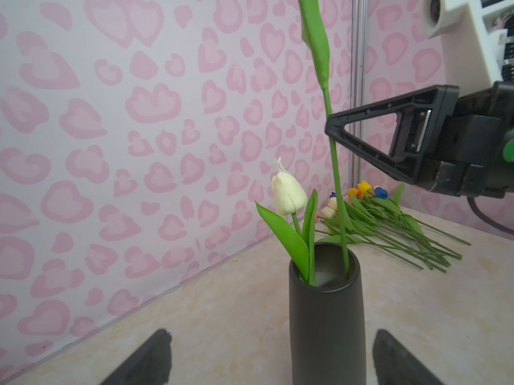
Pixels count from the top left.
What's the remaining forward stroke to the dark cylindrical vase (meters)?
0.089 m
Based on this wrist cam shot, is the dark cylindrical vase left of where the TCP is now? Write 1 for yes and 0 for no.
0
